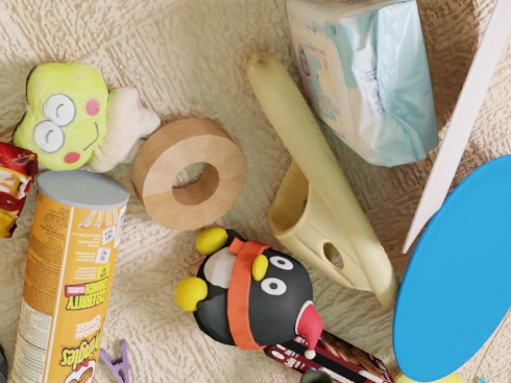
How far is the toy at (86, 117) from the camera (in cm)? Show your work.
Opposite edges: (17, 124), (160, 124)
Physical span across the line of sight ≈ 11.4 cm
Span in pixels = 160 - 17 = 143 px
Focal length ≈ 960 px
Distance = focal length × physical span / span in pixels = 960 × 11.4 / 143 = 76.5 cm
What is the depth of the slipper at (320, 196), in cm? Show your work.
Opposite edges: (254, 55), (386, 307)
Physical span across the line of sight ≈ 24.0 cm
Span in pixels = √((386 - 254)² + (307 - 55)²) = 284 px
Distance = focal length × physical span / span in pixels = 960 × 24.0 / 284 = 81.1 cm
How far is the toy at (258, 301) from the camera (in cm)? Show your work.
Opposite edges: (178, 283), (320, 339)
Physical span across the line of sight ≈ 13.3 cm
Span in pixels = √((320 - 178)² + (339 - 283)²) = 153 px
Distance = focal length × physical span / span in pixels = 960 × 13.3 / 153 = 83.5 cm
